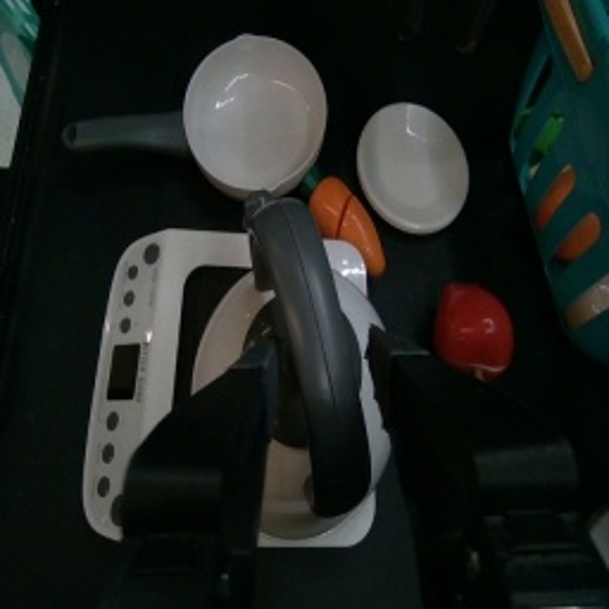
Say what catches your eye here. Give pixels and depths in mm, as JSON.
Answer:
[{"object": "small pan", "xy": [255, 108], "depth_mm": 319}, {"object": "handle", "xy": [305, 312], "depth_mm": 120}, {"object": "stove", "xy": [134, 384], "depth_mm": 234}]

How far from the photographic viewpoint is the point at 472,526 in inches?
2.94

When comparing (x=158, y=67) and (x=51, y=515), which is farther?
(x=158, y=67)

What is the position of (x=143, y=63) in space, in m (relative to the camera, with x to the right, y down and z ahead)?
(-0.151, -0.166, 0.343)

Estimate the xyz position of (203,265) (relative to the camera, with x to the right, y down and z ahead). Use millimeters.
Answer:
(-70, -19, 255)

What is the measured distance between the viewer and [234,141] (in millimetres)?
309

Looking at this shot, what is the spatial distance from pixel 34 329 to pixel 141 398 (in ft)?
0.344

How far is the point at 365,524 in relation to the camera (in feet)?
0.724

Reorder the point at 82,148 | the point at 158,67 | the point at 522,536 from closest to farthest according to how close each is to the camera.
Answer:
the point at 522,536 < the point at 82,148 < the point at 158,67

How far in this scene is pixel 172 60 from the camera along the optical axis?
1.134 feet

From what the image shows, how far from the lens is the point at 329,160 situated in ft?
1.052

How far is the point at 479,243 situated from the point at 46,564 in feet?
1.152

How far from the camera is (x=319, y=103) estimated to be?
1.002ft

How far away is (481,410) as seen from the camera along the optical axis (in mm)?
84

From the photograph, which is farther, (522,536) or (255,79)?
(255,79)

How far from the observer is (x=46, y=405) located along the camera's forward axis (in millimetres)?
253

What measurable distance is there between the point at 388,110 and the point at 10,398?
0.333 meters

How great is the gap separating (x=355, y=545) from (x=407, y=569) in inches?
1.43
